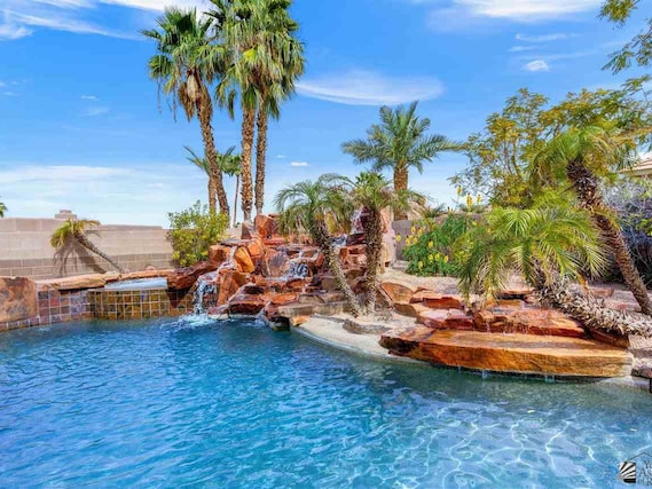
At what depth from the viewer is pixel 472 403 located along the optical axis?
542cm

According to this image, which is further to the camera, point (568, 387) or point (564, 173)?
point (564, 173)

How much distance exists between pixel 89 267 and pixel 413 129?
17218mm

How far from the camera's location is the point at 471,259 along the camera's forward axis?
613cm

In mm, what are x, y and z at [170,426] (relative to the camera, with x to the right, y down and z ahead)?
(-1936, 2267, 5159)

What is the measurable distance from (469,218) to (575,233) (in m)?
7.01

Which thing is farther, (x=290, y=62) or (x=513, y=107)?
(x=290, y=62)

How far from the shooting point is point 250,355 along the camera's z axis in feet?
26.1

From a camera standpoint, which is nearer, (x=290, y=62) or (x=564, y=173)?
(x=564, y=173)

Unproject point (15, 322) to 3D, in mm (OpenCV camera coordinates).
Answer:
(-8583, 2156, 11587)

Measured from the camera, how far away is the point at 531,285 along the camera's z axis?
6.00m

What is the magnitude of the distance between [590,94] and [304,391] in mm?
13388

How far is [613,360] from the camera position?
18.7ft

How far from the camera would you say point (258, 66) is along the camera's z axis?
19.5m

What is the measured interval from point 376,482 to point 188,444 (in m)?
2.20

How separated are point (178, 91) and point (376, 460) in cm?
2031

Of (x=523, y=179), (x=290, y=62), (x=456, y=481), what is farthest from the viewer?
(x=290, y=62)

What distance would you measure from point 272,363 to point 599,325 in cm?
539

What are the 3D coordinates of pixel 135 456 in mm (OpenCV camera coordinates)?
(-2072, 2313, 4534)

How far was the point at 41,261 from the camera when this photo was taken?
15286 millimetres

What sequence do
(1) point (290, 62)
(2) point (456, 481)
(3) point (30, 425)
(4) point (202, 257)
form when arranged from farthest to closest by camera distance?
(1) point (290, 62) → (4) point (202, 257) → (3) point (30, 425) → (2) point (456, 481)

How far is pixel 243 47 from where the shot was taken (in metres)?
20.0

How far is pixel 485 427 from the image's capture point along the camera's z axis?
4.77 m
